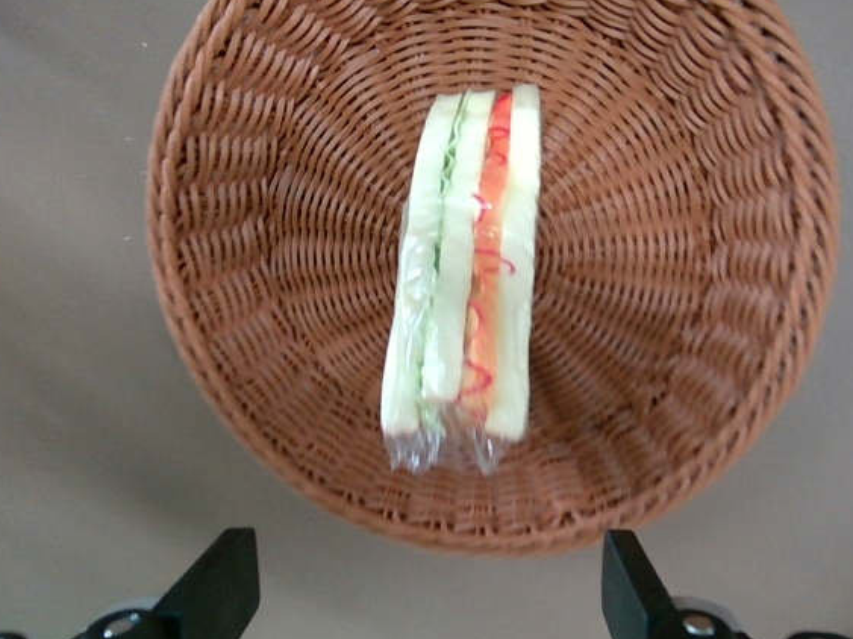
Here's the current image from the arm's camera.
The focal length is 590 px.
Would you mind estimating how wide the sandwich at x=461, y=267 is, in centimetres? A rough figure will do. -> About 5 centimetres, judging by the image.
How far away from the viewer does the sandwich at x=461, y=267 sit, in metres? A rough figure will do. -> It's 0.20 metres away.
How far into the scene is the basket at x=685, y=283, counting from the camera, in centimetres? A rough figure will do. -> About 28 centimetres.
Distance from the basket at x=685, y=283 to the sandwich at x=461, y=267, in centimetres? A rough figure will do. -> Looks like 13 centimetres.
